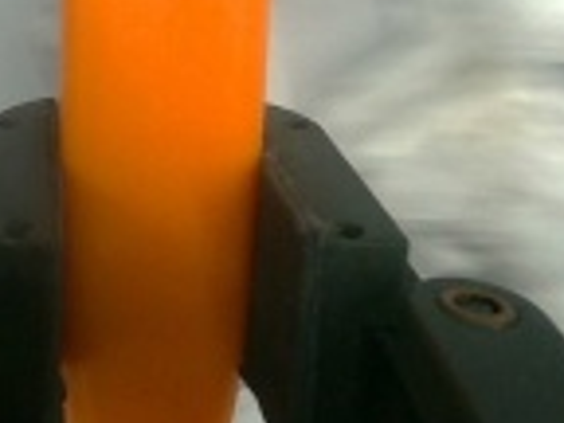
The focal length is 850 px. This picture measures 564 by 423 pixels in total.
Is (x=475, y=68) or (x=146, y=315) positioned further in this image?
(x=475, y=68)

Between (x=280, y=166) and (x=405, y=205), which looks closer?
(x=280, y=166)

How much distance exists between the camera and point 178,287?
9.2cm

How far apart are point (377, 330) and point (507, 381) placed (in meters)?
0.015

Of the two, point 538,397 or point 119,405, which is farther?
point 119,405

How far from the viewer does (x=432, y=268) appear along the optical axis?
0.168 m

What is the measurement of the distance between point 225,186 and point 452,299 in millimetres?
25

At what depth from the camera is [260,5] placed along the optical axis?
0.292ft

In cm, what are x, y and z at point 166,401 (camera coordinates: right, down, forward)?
(-1.3, 2.1, 9.5)

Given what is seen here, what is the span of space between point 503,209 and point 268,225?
8.9 centimetres

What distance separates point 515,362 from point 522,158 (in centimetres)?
10.4

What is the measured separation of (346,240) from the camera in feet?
0.259

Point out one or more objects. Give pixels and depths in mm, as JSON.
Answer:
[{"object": "handle", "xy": [170, 48], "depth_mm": 85}]

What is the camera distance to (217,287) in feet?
0.307

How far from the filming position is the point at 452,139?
16.8 centimetres

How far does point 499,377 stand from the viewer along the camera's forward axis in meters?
0.070

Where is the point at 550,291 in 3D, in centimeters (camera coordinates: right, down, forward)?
(4.6, 1.4, 17.0)

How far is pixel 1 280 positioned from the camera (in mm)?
73
